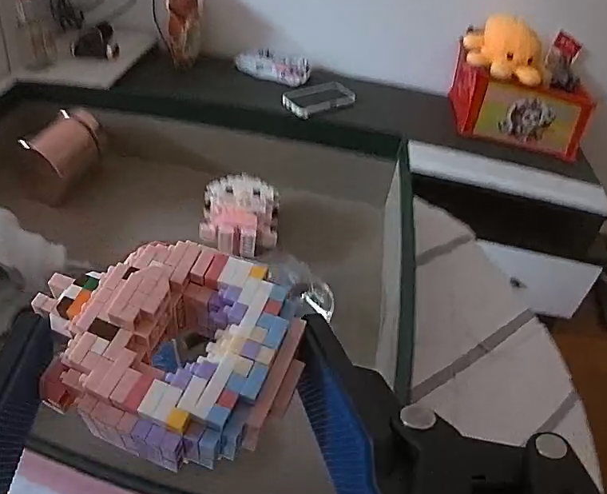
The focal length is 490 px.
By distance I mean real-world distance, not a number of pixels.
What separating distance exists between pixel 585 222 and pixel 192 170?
101.1 cm

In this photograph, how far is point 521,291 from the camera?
1.096 metres

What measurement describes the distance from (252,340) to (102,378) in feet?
0.101

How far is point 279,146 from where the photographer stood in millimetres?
304

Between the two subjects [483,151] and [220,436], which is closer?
[220,436]

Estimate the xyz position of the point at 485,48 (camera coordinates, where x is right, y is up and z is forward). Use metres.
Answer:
(0.417, 0.405, 0.960)

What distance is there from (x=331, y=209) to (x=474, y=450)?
0.244 m

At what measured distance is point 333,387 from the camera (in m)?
0.093

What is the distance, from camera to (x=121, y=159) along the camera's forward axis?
318mm

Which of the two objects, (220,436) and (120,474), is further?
(120,474)

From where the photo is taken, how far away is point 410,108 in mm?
1110

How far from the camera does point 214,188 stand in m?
0.274

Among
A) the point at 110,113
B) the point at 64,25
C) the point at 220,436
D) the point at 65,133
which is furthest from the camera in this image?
the point at 64,25

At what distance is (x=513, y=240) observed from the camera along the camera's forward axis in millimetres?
1011

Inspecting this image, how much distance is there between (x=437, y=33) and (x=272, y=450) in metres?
1.139

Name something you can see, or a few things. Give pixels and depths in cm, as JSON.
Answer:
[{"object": "copper cup", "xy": [63, 157], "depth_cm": 26.6}]

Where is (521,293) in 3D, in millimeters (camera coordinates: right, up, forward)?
(531, -118, 1099)

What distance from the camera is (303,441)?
0.659 feet
